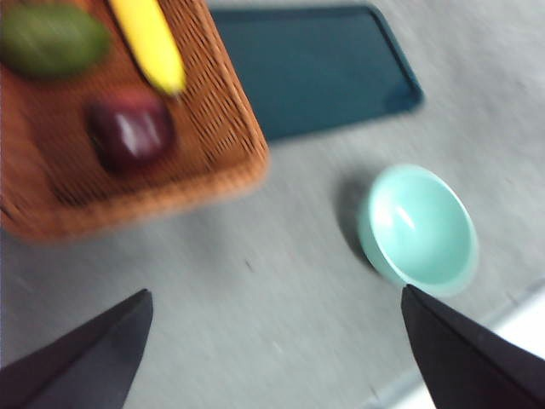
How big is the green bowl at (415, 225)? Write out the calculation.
True size ≈ 12.5 cm
Edges: (362, 202), (476, 258)
Size in the image = sqrt((476 - 362)^2 + (258 - 202)^2) = 127 px
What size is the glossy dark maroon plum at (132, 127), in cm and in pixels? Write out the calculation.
True size ≈ 5.9 cm
Edges: (93, 141), (170, 115)
Size in the image = sqrt((170 - 93)^2 + (141 - 115)^2) = 81 px
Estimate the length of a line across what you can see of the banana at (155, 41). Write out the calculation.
True size ≈ 3.8 cm
Edges: (132, 52), (172, 34)
Size in the image = sqrt((172 - 132)^2 + (52 - 34)^2) = 44 px
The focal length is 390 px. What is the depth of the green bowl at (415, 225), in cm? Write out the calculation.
Distance from the camera = focal length * true size / size in the image = 390 * 12.5 / 127 = 38.4 cm
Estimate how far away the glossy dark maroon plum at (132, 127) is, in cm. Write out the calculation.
Distance from the camera = focal length * true size / size in the image = 390 * 5.9 / 81 = 28.4 cm
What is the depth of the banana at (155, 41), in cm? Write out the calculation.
Distance from the camera = focal length * true size / size in the image = 390 * 3.8 / 44 = 33.7 cm
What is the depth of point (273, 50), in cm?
44.1
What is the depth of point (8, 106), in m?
0.289
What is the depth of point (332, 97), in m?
0.451
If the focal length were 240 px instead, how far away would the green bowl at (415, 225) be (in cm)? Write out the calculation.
Distance from the camera = focal length * true size / size in the image = 240 * 12.5 / 127 = 23.6 cm
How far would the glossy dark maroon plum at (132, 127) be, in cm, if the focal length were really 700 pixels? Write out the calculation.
Distance from the camera = focal length * true size / size in the image = 700 * 5.9 / 81 = 51.0 cm
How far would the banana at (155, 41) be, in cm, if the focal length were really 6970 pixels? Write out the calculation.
Distance from the camera = focal length * true size / size in the image = 6970 * 3.8 / 44 = 602.0 cm
